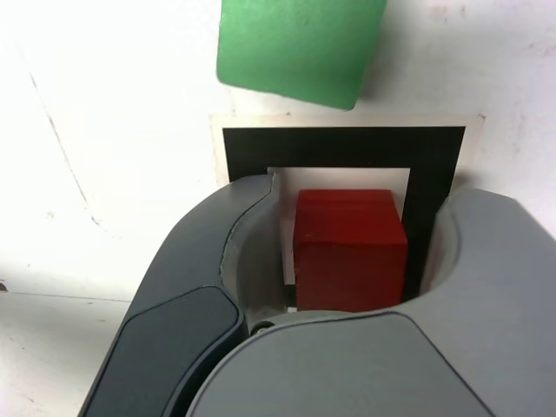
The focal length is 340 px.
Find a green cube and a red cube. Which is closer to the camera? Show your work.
Green cube: at (300, 48), depth: about 8.8 cm
Red cube: at (351, 252), depth: about 12.0 cm
Compare the depths: 8.8 < 12.0
Answer: green cube
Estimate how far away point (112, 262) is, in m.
0.195
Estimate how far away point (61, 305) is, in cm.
22.2
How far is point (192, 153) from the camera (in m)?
0.152
